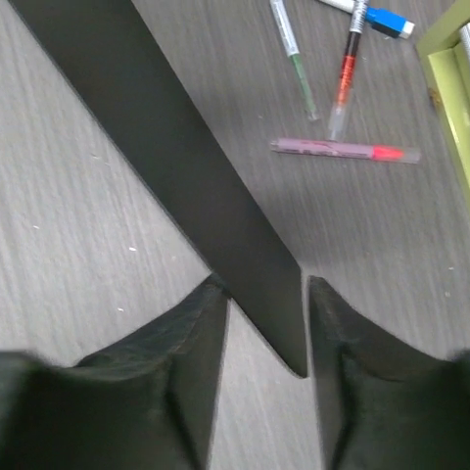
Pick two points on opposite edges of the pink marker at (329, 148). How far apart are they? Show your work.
Physical size ~ 12.0 cm
Edges: (270, 144), (420, 156)
Size in pixels = sqrt((420 - 270)**2 + (156 - 144)**2) = 150 px
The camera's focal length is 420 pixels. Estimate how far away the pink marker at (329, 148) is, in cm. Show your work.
Depth = focal length * physical size / size in pixels = 420 * 12.0 / 150 = 33.6 cm
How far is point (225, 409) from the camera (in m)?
0.348
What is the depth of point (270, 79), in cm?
33.8
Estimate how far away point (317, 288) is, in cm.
12.8
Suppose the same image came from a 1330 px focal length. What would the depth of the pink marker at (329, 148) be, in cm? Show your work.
Depth = focal length * physical size / size in pixels = 1330 * 12.0 / 150 = 106.4 cm
